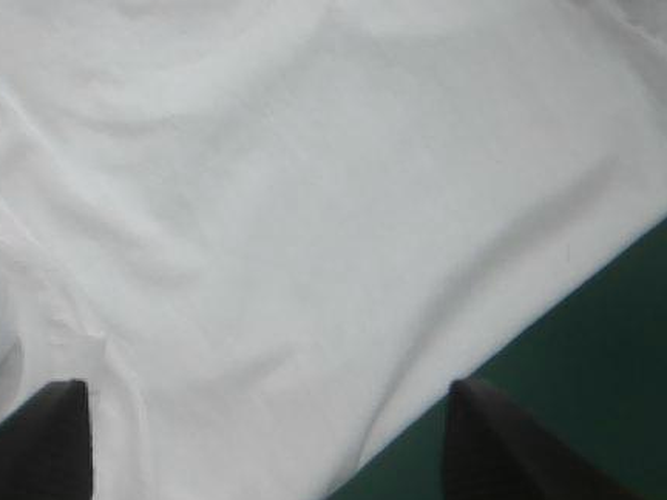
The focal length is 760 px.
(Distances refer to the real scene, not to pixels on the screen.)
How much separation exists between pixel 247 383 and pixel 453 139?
0.157 metres

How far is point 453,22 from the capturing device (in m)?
0.393

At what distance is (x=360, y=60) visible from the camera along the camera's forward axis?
0.373 m

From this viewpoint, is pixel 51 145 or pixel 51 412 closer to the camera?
pixel 51 412

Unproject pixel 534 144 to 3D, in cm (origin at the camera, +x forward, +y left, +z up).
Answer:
(39.7, -10.1, 5.4)

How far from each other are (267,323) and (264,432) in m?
0.047

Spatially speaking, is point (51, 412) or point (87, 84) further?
point (87, 84)

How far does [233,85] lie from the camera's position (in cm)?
34.8

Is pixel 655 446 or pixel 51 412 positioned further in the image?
pixel 655 446

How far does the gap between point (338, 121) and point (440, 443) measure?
0.520ft

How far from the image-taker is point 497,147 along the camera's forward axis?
15.37 inches

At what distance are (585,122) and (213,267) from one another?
211 mm

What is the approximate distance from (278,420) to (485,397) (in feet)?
0.758

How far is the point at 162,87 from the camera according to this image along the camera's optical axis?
33.5 centimetres

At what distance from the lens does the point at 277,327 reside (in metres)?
0.339

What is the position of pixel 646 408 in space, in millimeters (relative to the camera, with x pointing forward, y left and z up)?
(404, -156, -79)

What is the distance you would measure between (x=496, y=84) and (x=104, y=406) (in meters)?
0.247

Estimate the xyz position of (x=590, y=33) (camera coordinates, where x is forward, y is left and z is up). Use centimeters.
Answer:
(41.9, -13.5, 11.5)

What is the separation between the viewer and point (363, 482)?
347mm

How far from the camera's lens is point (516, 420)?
0.342ft

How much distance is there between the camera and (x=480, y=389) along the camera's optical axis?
0.375 ft
